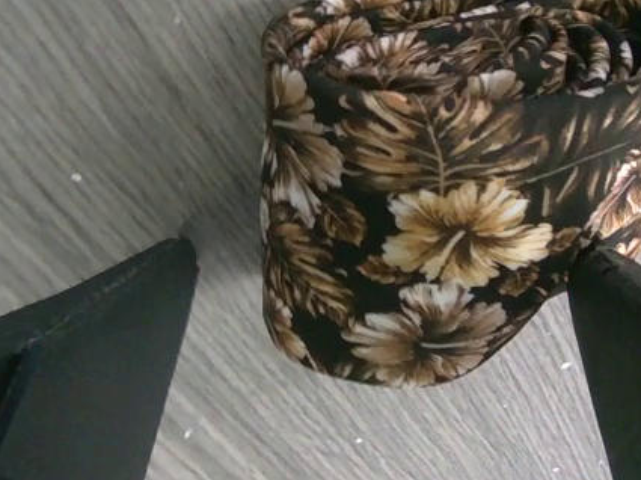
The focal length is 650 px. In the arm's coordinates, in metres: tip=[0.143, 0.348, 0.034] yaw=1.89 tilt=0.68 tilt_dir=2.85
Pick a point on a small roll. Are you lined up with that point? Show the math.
Small roll: at (450, 228)
Spot straight below the gripper: (374, 254)
Error right in the image ≈ 0.001 m
Error up in the image ≈ 0.019 m
Image right, in the arm's axes = (cos(yaw), sin(yaw)) = (cos(1.89), sin(1.89)) = (-0.314, 0.949)
Image up, in the arm's axes = (-sin(yaw), cos(yaw)) = (-0.949, -0.314)
Move = error right × image right + error up × image up = 0.001 × (-0.314, 0.949) + 0.019 × (-0.949, -0.314) = (-0.018, -0.005) m
Target = tip + move = (0.143, 0.348) + (-0.018, -0.005) = (0.125, 0.343) m
Length of the move = √((-0.018)² + (-0.005)²) = 0.019 m
Lined up (within 0.02 m)? 0.019 < 0.02, so yes
